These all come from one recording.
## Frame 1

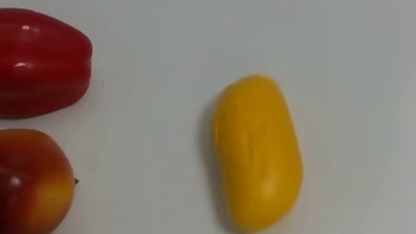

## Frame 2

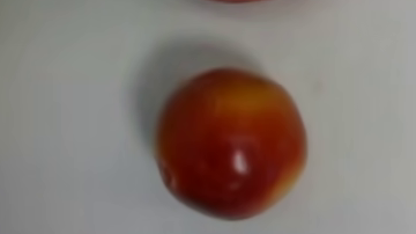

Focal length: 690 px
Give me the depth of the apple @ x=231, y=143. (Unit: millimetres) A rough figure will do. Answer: 319 millimetres
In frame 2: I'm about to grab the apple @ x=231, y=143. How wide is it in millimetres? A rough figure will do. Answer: 74 millimetres
